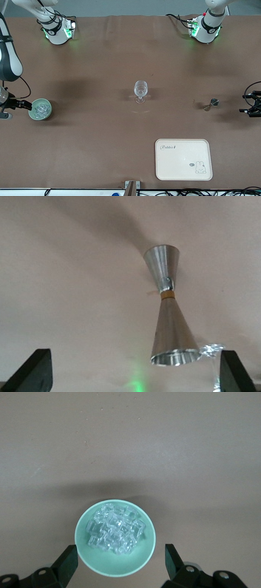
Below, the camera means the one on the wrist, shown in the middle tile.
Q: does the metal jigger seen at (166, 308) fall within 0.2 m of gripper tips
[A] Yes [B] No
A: A
